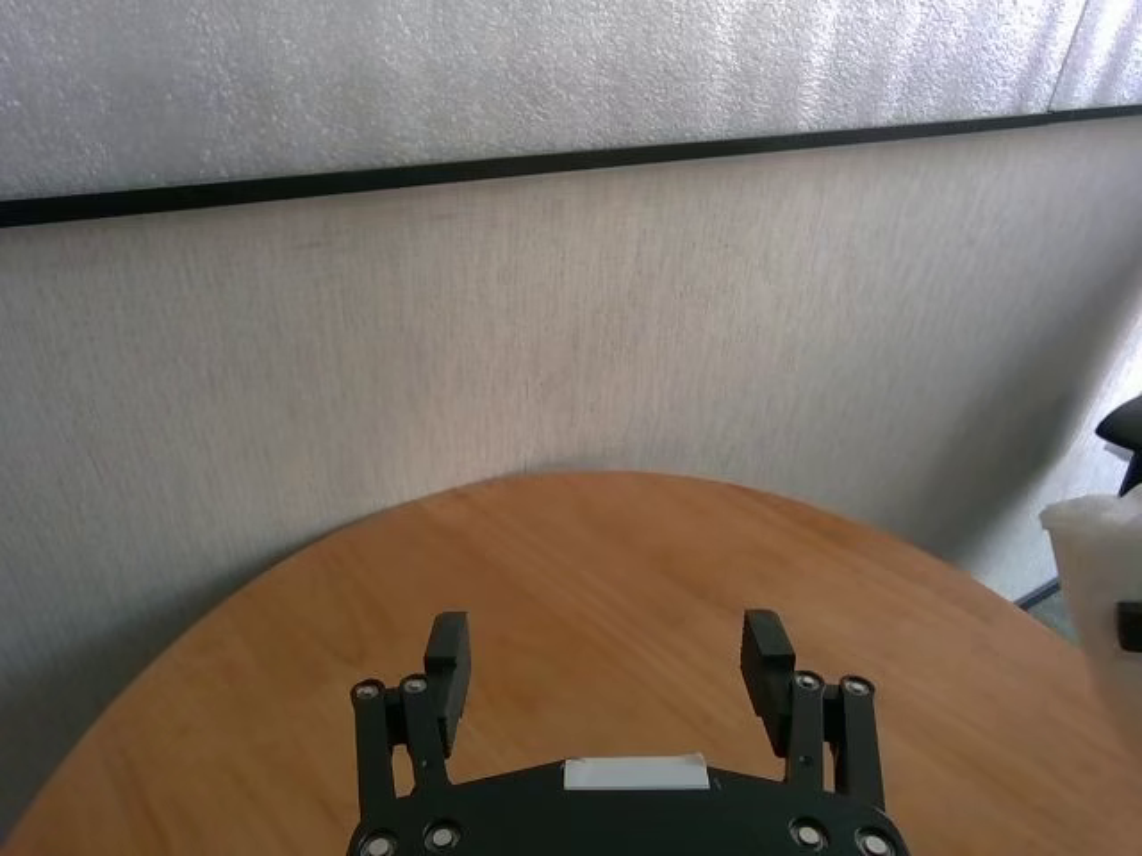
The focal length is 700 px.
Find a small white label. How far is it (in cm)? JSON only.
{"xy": [675, 771], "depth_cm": 11.2}
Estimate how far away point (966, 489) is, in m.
1.056
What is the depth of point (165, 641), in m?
0.487
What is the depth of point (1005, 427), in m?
1.014
